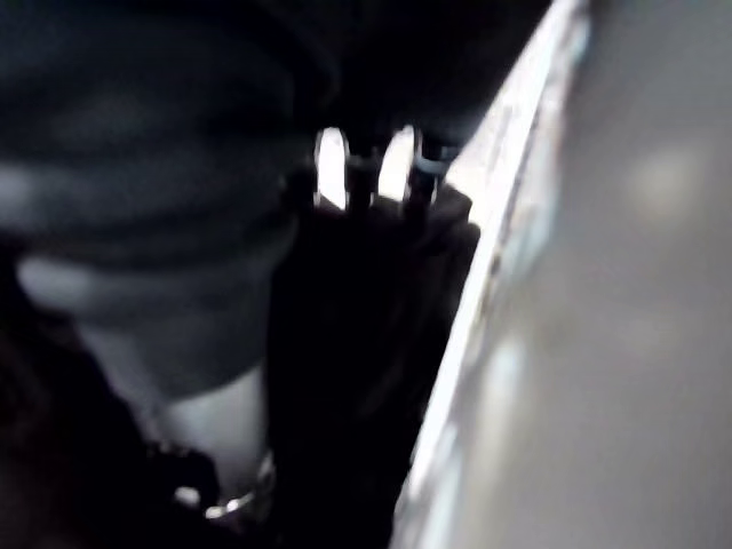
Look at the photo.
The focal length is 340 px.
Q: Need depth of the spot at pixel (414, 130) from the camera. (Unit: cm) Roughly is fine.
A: 9
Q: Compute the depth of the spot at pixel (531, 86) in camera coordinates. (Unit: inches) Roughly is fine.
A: 3
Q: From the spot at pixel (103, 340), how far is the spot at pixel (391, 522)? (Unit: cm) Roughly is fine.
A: 7
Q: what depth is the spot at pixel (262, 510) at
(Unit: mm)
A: 77
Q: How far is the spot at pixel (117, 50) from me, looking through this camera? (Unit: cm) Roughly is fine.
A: 3
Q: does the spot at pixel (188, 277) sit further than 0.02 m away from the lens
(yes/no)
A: yes
